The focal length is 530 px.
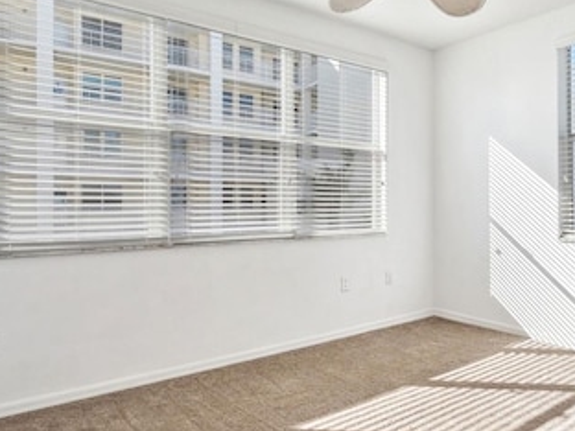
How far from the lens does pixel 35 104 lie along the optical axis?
332 centimetres

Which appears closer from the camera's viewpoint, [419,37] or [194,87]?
[194,87]

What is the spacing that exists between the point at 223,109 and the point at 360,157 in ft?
4.29

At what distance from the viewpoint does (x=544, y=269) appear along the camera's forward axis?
3964 mm

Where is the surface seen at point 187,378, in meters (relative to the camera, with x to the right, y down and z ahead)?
(-0.60, 1.04, 3.67)

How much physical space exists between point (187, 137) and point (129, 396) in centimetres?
164

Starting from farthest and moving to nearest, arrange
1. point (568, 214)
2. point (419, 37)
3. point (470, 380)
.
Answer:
point (419, 37) > point (568, 214) > point (470, 380)

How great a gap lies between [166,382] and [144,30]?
2.23 metres

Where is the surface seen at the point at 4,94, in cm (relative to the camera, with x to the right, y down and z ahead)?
(-146, -65, 326)

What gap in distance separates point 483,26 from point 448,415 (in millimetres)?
3204

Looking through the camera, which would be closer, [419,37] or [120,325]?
[120,325]

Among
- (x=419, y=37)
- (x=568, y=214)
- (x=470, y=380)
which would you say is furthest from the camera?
(x=419, y=37)

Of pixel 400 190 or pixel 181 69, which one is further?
pixel 400 190

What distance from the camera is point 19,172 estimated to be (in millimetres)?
3295

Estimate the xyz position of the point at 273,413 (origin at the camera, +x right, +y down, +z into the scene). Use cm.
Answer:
(-5, 106, 296)

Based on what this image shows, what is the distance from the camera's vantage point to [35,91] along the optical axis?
3324 mm

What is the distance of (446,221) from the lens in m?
4.90

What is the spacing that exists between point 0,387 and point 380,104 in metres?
3.35

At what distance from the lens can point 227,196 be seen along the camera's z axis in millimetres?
3957

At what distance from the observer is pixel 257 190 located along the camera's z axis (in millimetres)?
4090

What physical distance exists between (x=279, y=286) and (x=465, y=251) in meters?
1.78

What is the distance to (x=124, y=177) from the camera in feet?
11.8

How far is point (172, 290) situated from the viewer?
12.2 ft
